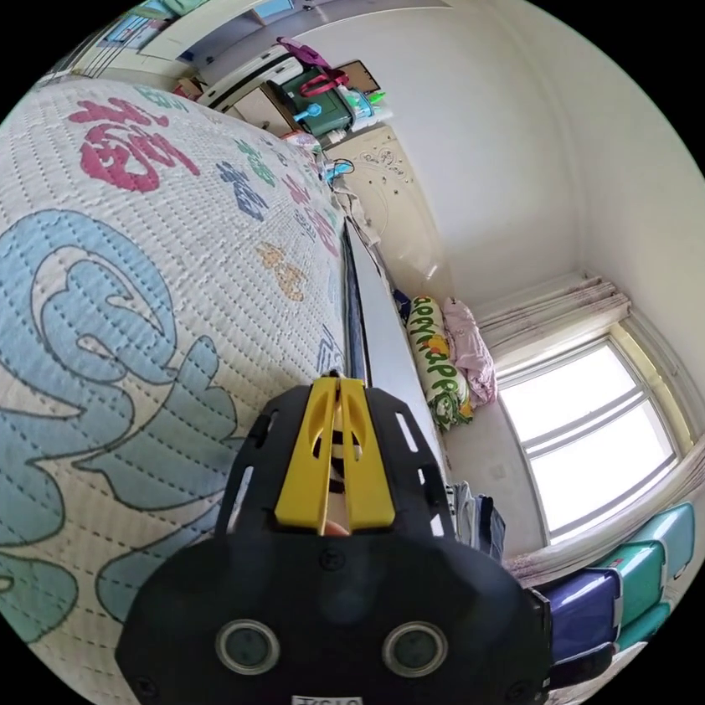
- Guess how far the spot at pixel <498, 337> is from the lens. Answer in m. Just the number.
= 2.06
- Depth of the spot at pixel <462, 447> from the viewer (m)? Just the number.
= 1.65
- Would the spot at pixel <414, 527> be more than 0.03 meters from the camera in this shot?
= Yes
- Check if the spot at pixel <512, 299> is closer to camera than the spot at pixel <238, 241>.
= No
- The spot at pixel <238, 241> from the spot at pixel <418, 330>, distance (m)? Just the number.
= 1.77
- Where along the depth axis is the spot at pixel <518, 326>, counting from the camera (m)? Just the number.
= 2.02
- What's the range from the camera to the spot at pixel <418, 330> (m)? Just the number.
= 1.83
